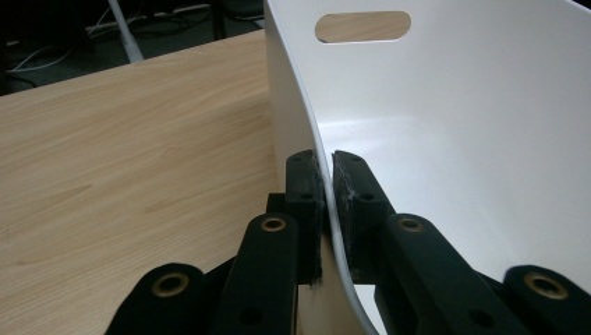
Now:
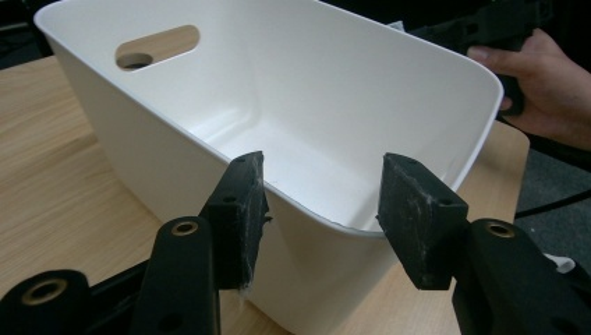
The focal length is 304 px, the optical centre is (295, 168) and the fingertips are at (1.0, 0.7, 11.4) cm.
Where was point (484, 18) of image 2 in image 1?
out of view
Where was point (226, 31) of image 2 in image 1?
[439, 22]
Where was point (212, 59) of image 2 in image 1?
[409, 52]
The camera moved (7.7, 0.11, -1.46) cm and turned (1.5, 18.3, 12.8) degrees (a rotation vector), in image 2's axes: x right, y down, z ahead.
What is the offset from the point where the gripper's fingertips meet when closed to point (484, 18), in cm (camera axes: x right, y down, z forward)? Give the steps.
Same point in image 1: out of view, so can't triangulate
Estimated depth ≈ 26.0 cm
Right of the camera ≈ 16.4 cm
Down from the camera ≈ -12.9 cm
Offset = (right, down, depth) - fingertips = (16.4, -12.9, 26.0) - (1.0, 0.7, 11.4) = (15.4, -13.6, 14.6) cm
Would closing now pinch that exact spot? no
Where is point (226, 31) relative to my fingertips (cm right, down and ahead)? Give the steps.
Same point in image 1: (439, 22)
Lens distortion: small
Without the rotation = (439, 22) rotated by (-1.5, -18.3, -12.8) degrees = (301, 27)
Disparity in x = 301 - 226 = 75 px
Pixels from centre = 301 - 295 = 6 px
Depth = (focal length × move right - pixels from centre × move ahead) / disparity = (304 × 7.7 - 6 × (-1.46)) / 75 = (2340.8 - (-8.76)) / 75 = 2349.56 / 75 = 31.3 cm
Right of the camera = (x - centre x) × depth / focal length = (226 - 295) × 31.3 / 304 = -7.1 cm
Down from the camera = (y - centre y) × depth / focal length = (31 - 168) × 31.3 / 304 = -14.1 cm
Offset = (right, down, depth) - fingertips = (-7.1, -14.1, 31.3) - (1.0, 0.7, 11.4) = (-8.1, -14.8, 19.9) cm
Would closing now pinch that exact spot? no
